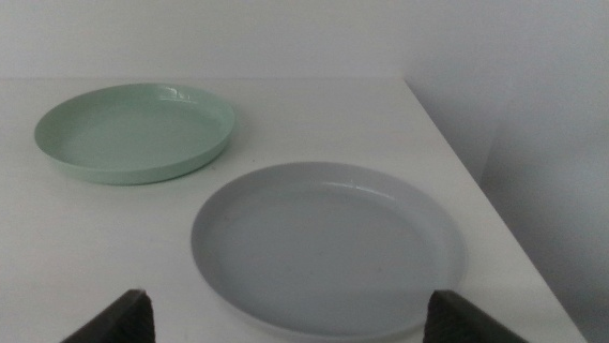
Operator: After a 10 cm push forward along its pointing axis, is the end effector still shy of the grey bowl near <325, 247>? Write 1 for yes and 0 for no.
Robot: 1
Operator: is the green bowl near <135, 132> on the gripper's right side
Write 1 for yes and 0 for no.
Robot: 0
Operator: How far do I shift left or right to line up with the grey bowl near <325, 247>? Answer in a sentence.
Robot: The lateral shift required before the jaws line up with the grey bowl near <325, 247> is 3.7 cm to the right.
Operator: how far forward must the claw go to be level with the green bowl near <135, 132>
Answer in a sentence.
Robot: The fingertips would draw level with the green bowl near <135, 132> after a forward move of 38.2 cm.
